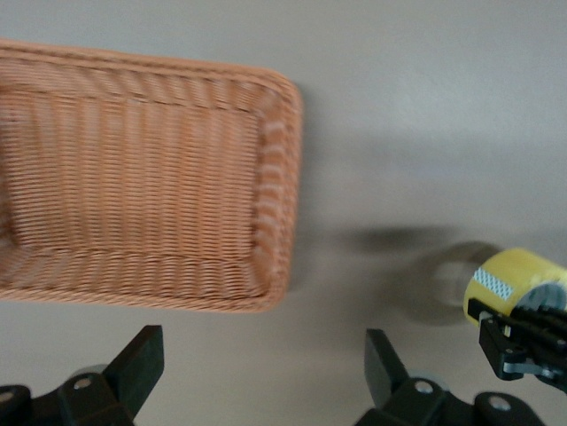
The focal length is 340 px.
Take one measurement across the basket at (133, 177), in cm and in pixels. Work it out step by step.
True size ≈ 24.6 cm
Edge pixels: (139, 305), (153, 56)
Size in the image = √((153 − 139)² + (305 − 56)²) = 249 px
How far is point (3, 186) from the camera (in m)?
0.367
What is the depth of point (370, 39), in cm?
36.0
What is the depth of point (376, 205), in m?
0.411
